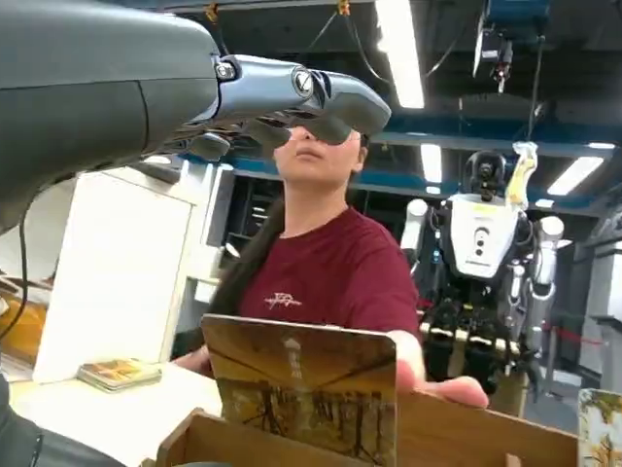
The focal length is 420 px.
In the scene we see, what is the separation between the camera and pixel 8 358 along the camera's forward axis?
0.441 metres

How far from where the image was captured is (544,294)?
159.4cm

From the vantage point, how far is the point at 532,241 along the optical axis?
5.404 ft

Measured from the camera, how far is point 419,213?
1.664 metres
